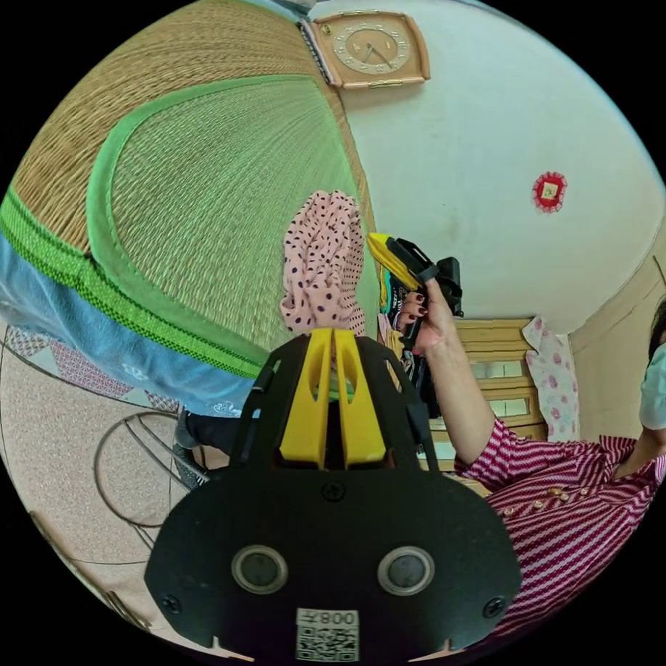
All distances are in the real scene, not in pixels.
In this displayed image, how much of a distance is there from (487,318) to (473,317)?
8.24 inches

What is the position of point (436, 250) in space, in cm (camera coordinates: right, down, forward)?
(82.9, -67.0, 144.1)

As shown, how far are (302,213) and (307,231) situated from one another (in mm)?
39

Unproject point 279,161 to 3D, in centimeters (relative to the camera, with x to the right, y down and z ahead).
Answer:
(-8.4, -27.2, 25.0)

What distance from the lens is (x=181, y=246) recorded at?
0.126 metres

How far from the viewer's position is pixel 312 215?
1.108 feet

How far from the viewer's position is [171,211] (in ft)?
0.368

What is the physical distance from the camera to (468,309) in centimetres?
211.0

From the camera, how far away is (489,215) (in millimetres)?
1025

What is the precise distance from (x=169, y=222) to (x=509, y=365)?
2858mm

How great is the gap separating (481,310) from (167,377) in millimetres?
2745

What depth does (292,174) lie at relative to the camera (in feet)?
0.940

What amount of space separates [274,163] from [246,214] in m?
0.127

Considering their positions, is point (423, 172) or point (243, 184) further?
point (423, 172)

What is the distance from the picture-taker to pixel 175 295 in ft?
0.405

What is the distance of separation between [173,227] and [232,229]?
71 mm

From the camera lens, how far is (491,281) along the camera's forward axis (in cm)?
161.5

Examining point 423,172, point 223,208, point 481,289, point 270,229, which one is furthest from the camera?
point 481,289

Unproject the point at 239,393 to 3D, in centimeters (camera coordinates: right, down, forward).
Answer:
(-11.6, 7.4, 22.8)

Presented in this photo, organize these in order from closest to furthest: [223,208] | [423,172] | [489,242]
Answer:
1. [223,208]
2. [423,172]
3. [489,242]

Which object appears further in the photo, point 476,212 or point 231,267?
point 476,212

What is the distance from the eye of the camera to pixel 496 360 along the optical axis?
1894 millimetres

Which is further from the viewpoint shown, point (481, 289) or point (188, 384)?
point (481, 289)
